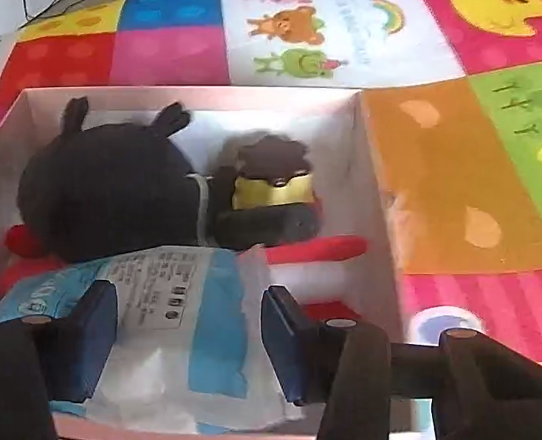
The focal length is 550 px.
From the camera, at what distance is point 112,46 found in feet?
1.483

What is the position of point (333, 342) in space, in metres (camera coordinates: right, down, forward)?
(0.012, 0.022, 0.098)

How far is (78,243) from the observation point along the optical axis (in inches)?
9.50

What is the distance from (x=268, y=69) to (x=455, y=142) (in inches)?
6.47

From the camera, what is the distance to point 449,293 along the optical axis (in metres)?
0.290

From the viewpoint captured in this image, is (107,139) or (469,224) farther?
(469,224)

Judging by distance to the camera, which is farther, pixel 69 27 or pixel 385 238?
pixel 69 27

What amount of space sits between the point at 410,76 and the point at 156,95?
240 millimetres

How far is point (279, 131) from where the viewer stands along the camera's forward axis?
300 mm

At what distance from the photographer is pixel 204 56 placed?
0.449 metres

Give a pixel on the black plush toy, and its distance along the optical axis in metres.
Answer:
[117, 187], 0.238 metres

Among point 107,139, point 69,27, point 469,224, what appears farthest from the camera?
point 69,27

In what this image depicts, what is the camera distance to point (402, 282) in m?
0.200

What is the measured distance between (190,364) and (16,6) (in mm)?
1782

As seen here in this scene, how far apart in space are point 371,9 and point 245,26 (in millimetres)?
124

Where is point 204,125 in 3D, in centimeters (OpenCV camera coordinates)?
(-3.6, -5.2, 30.1)

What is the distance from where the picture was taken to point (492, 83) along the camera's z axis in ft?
1.392

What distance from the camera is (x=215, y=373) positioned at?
13.2 centimetres
